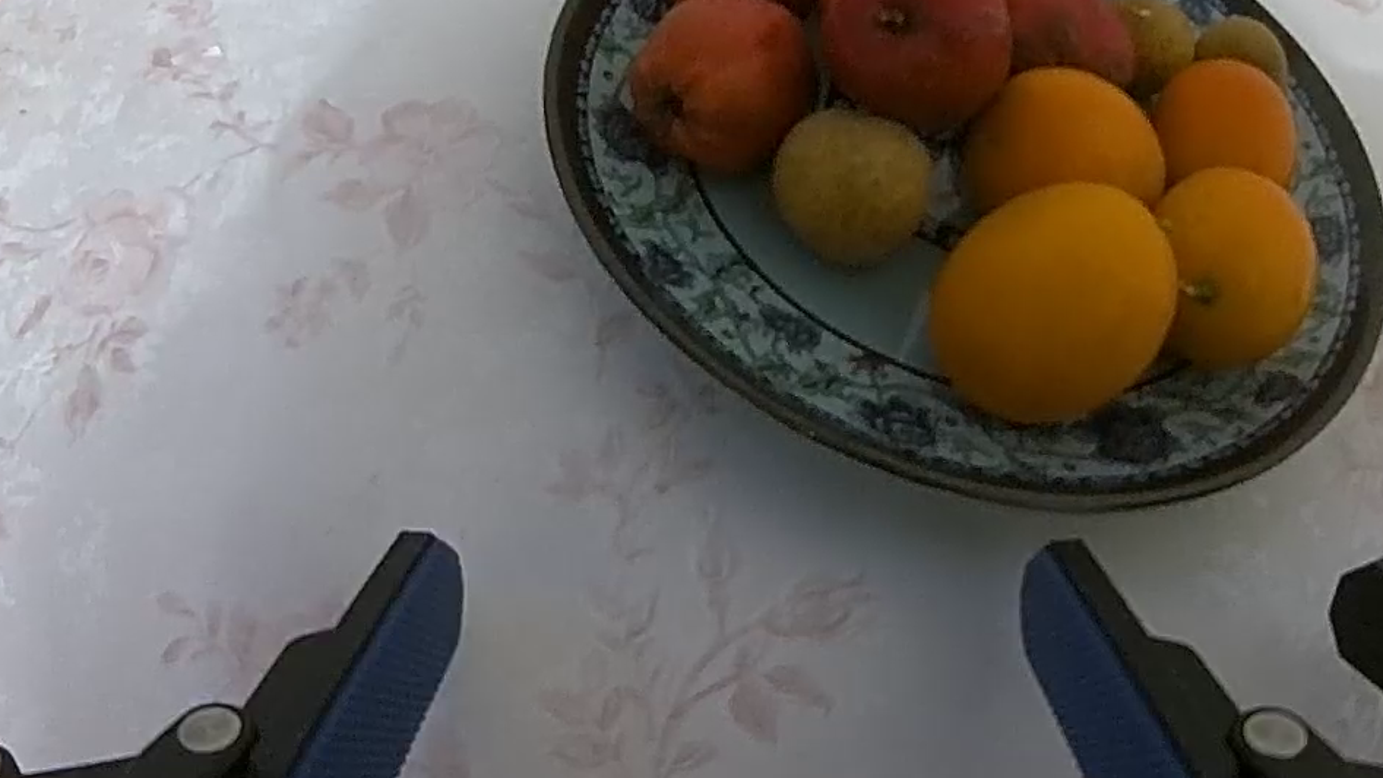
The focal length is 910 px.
If a cloth is pulled across the picture starting from the left edge, which gets covered first: the orange at column 1053, row 297 or the red apple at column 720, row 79?

the red apple

From the camera's view, would pushing the orange at column 1053, row 297 on its right side make it slide toward the red apple?

yes

